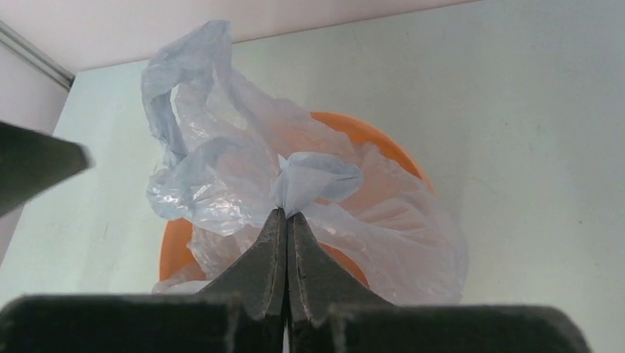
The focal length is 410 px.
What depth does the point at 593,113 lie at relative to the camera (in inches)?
21.03

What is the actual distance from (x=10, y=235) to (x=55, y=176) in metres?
0.826

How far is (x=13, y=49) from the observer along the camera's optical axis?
0.844 metres

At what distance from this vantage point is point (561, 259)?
47.7 cm

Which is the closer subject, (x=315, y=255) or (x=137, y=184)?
(x=315, y=255)

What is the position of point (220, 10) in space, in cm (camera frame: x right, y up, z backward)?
(-16.7, 30.0, -72.7)

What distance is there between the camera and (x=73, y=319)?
0.031m

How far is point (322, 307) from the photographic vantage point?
0.070 metres

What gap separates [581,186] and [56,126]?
3.206ft

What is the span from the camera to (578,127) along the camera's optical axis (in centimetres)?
53.2

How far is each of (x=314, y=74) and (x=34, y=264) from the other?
2.033 ft

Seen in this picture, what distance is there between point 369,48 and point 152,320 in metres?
0.705

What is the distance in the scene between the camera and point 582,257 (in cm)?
47.2

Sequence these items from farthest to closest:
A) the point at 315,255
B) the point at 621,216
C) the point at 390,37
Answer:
the point at 390,37, the point at 621,216, the point at 315,255

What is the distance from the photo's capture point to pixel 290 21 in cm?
73.9

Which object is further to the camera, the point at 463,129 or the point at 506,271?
the point at 463,129

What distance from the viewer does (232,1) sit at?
2.319ft

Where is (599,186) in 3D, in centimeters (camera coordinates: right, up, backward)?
(33.5, -1.2, -49.6)

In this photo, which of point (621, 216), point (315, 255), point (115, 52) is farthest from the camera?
point (115, 52)

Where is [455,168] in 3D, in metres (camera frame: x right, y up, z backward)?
(0.189, 0.011, -0.560)

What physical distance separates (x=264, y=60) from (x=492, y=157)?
0.431 metres

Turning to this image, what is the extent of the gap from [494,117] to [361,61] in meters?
0.230

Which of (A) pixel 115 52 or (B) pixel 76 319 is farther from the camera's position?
(A) pixel 115 52
